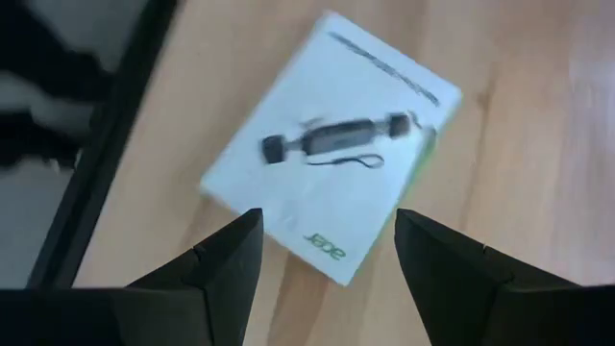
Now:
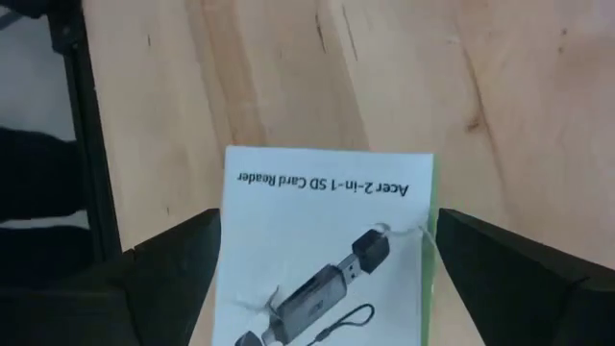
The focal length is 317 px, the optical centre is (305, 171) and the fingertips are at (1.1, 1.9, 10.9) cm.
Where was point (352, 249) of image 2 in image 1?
[389, 118]
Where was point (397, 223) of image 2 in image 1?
[423, 119]
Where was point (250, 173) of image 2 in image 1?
[339, 35]
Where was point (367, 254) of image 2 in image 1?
[396, 126]
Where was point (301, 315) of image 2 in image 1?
[328, 141]
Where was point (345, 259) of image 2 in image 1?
[380, 122]
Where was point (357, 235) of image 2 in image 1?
[394, 111]
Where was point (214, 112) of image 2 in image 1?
out of view
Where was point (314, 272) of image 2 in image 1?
[352, 116]
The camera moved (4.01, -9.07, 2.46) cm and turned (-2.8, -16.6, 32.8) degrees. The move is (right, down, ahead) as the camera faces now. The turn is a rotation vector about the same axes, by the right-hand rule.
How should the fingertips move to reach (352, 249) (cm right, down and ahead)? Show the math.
Match in image 1: (389, 118)
Lens distortion: small
Without the rotation = (389, 118) rotated by (2.8, 16.6, -32.8) degrees = (440, 26)
Disparity in y = 26 − 249 = -223 px
Pixels from centre = 26 − 171 = -145 px
Depth = (focal length × move down − pixels from centre × move ahead) ÷ disparity = (317 × (-9.07) − (-145) × 2.46) ÷ (-223) = (-2875.19 − (-356.7)) ÷ (-223) = -2518.49 ÷ (-223) = 11.3 cm
Right of the camera = (x − centre x) × depth ÷ focal length = (352 − 305) × 11.3 ÷ 317 = 1.7 cm
Down from the camera = (y − centre y) × depth ÷ focal length = (249 − 171) × 11.3 ÷ 317 = 2.8 cm
From the fingertips = (right, down, depth) − fingertips = (1.7, 2.8, 11.3) − (1.1, 1.9, 10.9) = (0.6, 0.9, 0.4) cm
If I closed now, would that point be between the fingertips? maybe
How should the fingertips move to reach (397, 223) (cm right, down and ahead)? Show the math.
Match in image 1: (423, 119)
Lens distortion: small
Without the rotation = (423, 119) rotated by (2.8, 16.6, -32.8) degrees = (477, 1)
Disparity in y = 1 − 223 = -222 px
Pixels from centre = 1 − 171 = -170 px
Depth = (focal length × move down − pixels from centre × move ahead) ÷ disparity = (317 × (-9.07) − (-170) × 2.46) ÷ (-222) = (-2875.19 − (-418.2)) ÷ (-222) = -2456.99 ÷ (-222) = 11.1 cm
Right of the camera = (x − centre x) × depth ÷ focal length = (397 − 305) × 11.1 ÷ 317 = 3.2 cm
Down from the camera = (y − centre y) × depth ÷ focal length = (223 − 171) × 11.1 ÷ 317 = 1.8 cm
From the fingertips = (right, down, depth) − fingertips = (3.2, 1.8, 11.1) − (1.1, 1.9, 10.9) = (2.1, -0.1, 0.2) cm
If I closed now, would that point be between the fingertips? maybe
